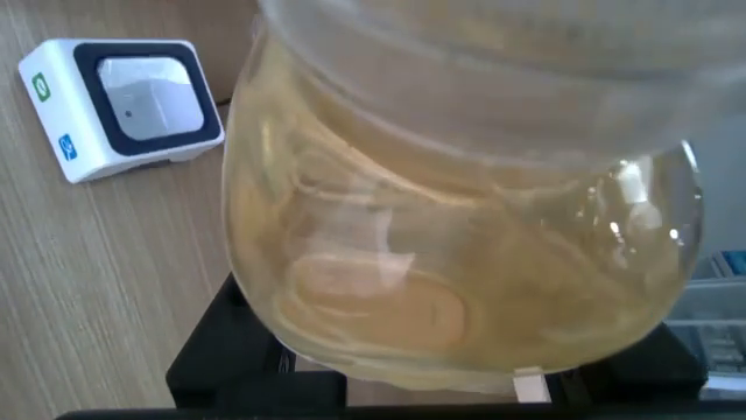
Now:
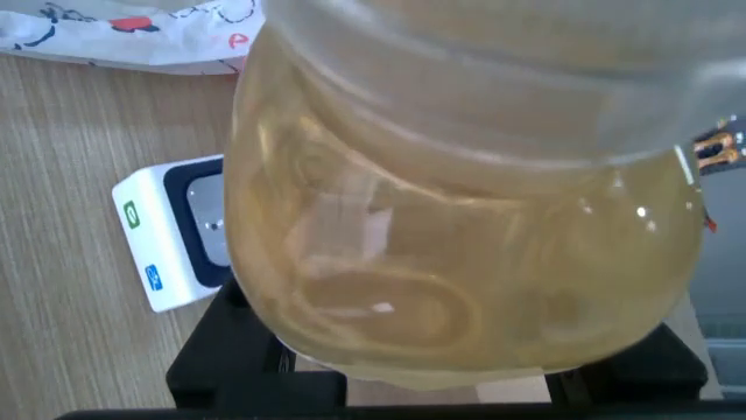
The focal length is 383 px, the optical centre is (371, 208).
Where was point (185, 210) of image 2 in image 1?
[98, 85]
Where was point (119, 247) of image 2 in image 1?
[29, 120]
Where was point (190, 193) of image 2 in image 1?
[102, 70]
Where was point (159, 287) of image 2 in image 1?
[73, 156]
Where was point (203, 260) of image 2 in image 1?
[117, 132]
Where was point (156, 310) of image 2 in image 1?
[71, 180]
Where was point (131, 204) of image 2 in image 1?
[40, 76]
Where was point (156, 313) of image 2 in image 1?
[71, 183]
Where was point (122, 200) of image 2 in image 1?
[30, 73]
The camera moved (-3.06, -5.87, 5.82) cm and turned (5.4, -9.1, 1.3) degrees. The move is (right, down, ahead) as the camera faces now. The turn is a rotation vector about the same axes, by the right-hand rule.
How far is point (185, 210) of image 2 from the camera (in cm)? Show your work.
Same point in image 1: (98, 85)
Lens distortion: small
Without the rotation = (98, 85) rotated by (-5.4, 9.1, -1.3) degrees = (184, 138)
Parallax in y = 138 − 210 = -72 px
Pixels from centre = 138 − 208 = -70 px
Depth = (focal length × move down − pixels from centre × move ahead) / parallax = (383 × (-5.87) − (-70) × 5.82) / (-72) = (-2248.21 − (-407.4)) / (-72) = -1840.81 / (-72) = 25.6 cm
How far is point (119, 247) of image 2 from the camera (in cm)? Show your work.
Same point in image 1: (29, 120)
Lens distortion: small
Without the rotation = (29, 120) rotated by (-5.4, 9.1, -1.3) degrees = (128, 171)
Parallax in y = 171 − 247 = -76 px
Pixels from centre = 171 − 208 = -37 px
Depth = (focal length × move down − pixels from centre × move ahead) / parallax = (383 × (-5.87) − (-37) × 5.82) / (-76) = (-2248.21 − (-215.34)) / (-76) = -2032.87 / (-76) = 26.7 cm
